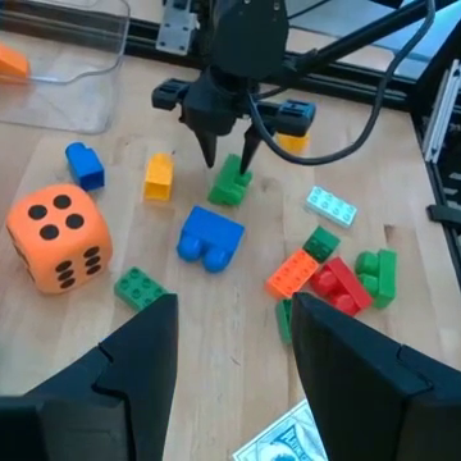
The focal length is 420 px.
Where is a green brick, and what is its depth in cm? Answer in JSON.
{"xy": [136, 288], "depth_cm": 42.5}
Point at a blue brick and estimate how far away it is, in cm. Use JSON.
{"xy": [210, 231], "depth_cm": 46.4}
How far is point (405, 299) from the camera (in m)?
0.498
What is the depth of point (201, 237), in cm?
45.8
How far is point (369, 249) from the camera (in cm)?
53.0
